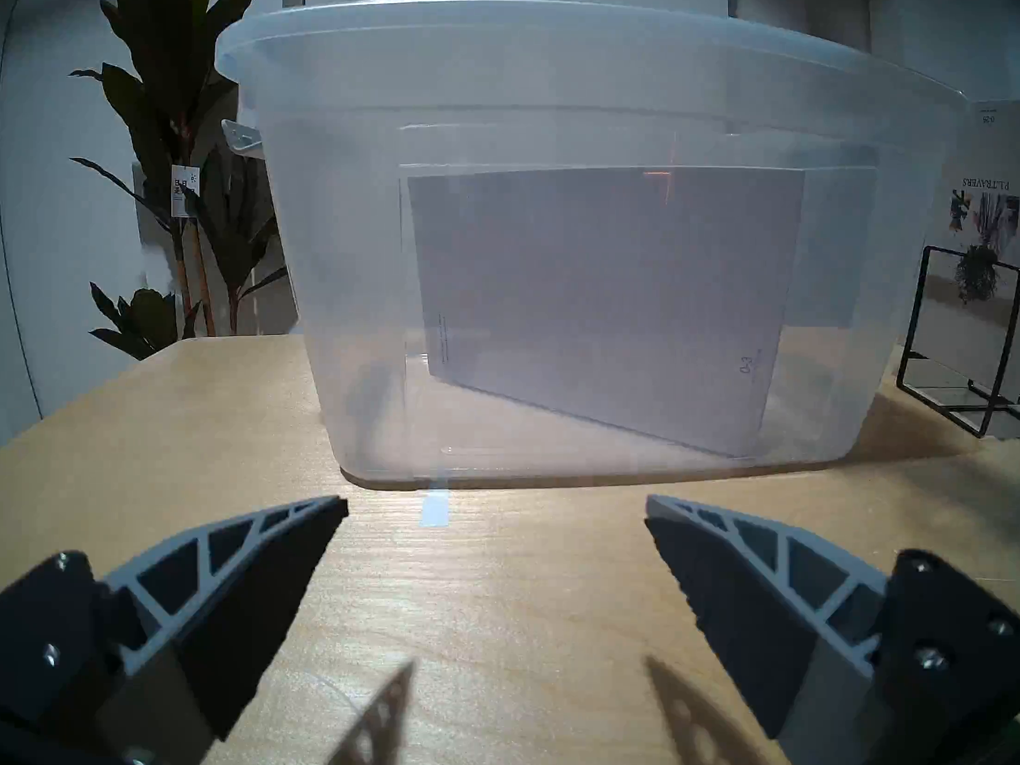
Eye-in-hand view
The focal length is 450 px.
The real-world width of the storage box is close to 22.6 cm.
